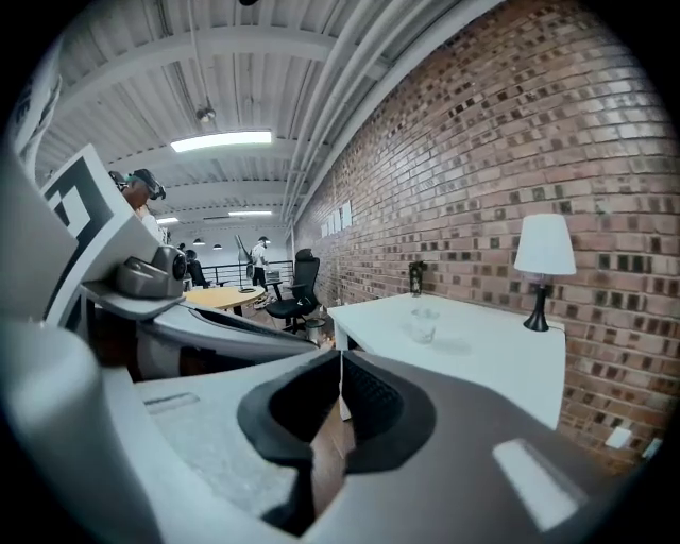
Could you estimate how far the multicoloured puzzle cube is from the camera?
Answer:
I don't see a multicoloured puzzle cube.
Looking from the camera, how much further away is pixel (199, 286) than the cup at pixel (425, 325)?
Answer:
About 1.70 meters
